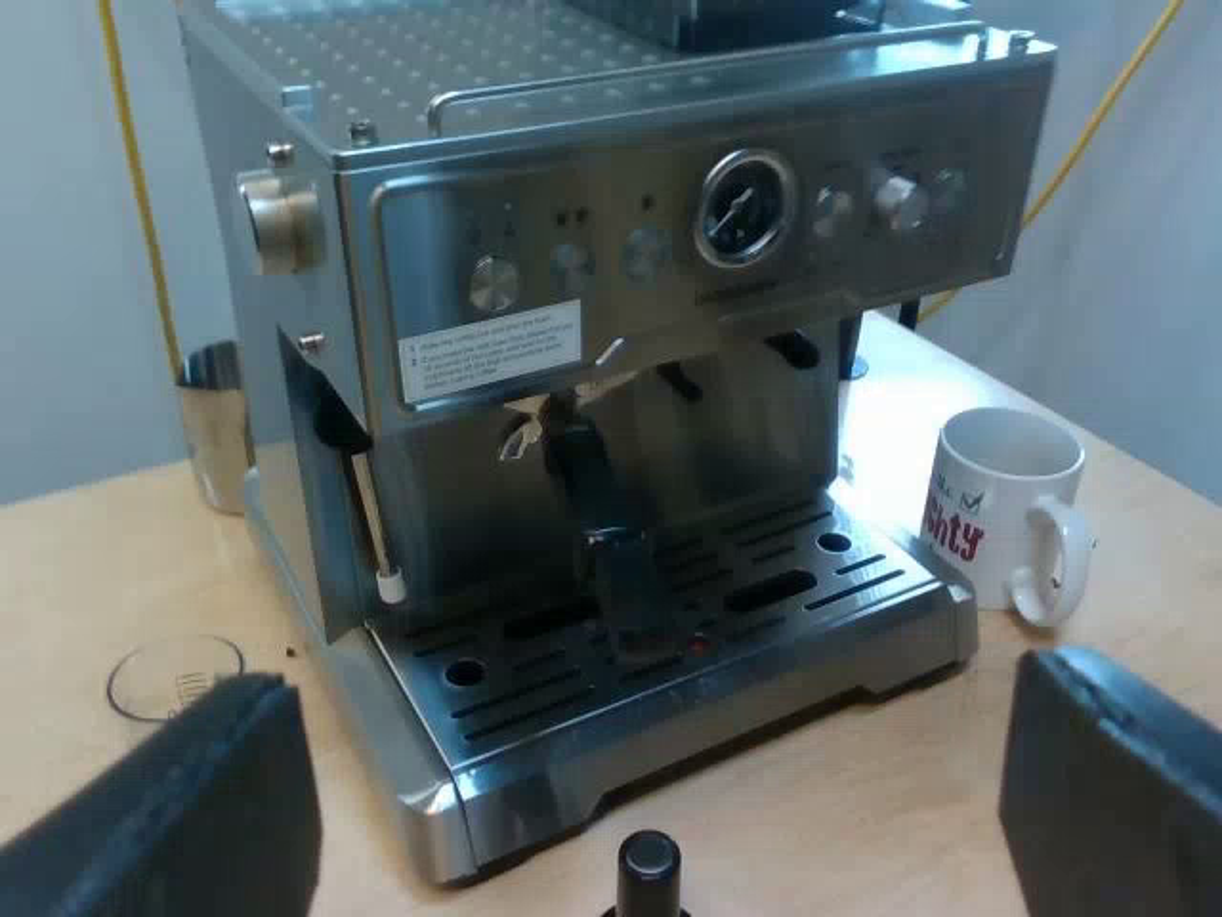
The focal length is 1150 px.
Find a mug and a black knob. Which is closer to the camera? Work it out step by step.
Mug: pixel (1003, 520), depth: about 64.2 cm
Black knob: pixel (652, 858), depth: about 44.4 cm
Depths: 44.4 < 64.2
Closer to the camera: black knob
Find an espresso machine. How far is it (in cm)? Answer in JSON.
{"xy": [554, 253], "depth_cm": 39.9}
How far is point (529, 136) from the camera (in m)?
0.373
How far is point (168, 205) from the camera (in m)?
0.881
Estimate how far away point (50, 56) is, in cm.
79.5
